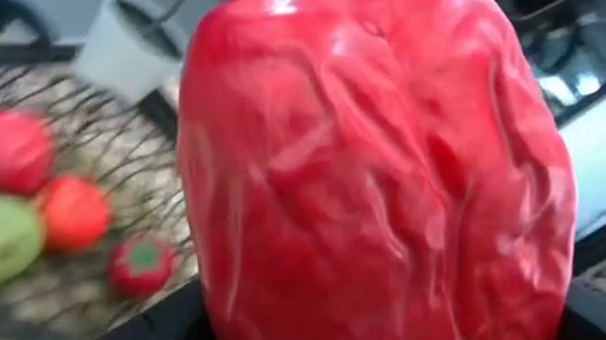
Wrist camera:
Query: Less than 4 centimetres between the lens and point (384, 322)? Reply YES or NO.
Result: NO
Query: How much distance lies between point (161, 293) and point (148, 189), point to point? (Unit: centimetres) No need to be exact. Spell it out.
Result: fourteen centimetres
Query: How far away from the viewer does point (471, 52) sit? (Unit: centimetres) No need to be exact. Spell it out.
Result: seven centimetres
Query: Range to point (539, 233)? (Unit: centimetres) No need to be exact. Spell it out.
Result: seven centimetres
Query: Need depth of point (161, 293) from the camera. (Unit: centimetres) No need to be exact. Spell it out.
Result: fifty-one centimetres
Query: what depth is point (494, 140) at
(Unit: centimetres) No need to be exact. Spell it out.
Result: seven centimetres
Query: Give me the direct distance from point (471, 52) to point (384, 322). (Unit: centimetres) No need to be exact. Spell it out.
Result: four centimetres
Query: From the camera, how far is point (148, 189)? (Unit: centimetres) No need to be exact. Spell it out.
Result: fifty-nine centimetres
